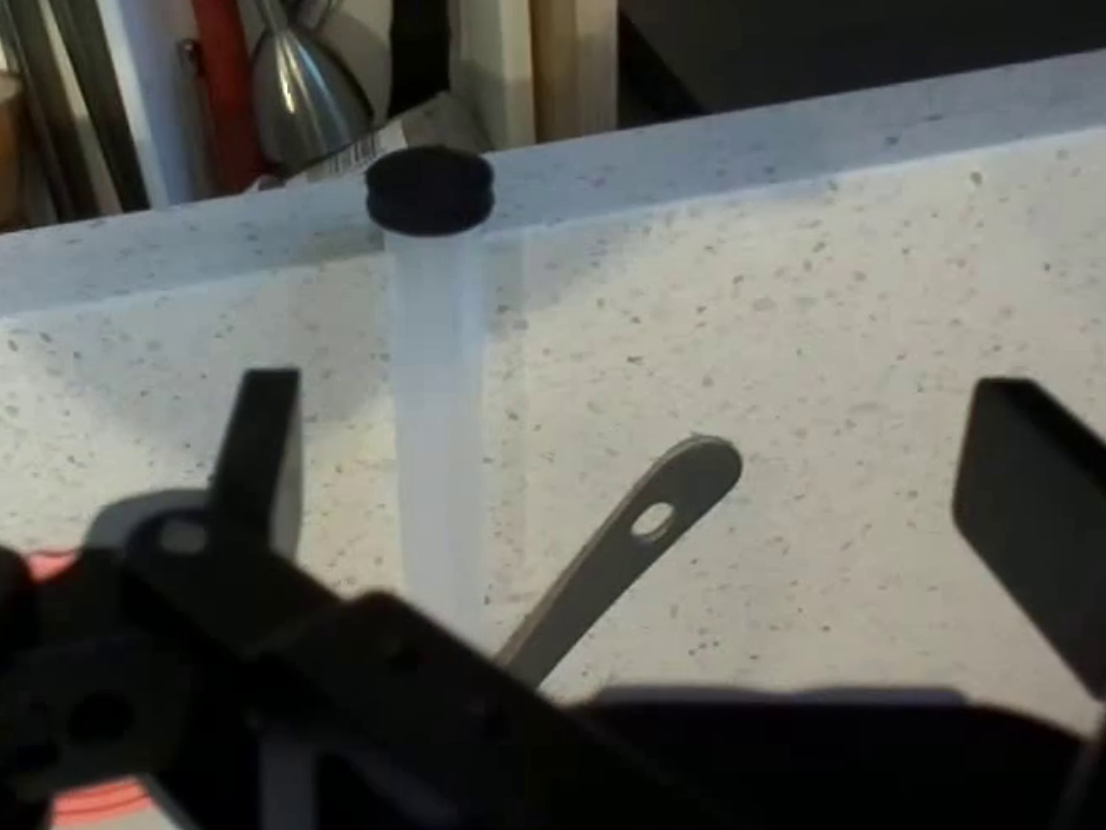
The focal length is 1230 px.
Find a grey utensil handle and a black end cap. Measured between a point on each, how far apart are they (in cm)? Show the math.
Grey utensil handle: at (692, 480), depth ≈ 34.3 cm
Black end cap: at (431, 182), depth ≈ 26.2 cm
Offset across the image ≈ 10.7 cm
Depth offset = 34.3 - 26.2 = 8.1 cm
Distance = √(offset across the image² + depth offset²) = √(10.7² + 8.1²) = 13.4 cm
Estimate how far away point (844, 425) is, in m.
0.344
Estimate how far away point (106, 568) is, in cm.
11.5
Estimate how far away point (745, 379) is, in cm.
32.7
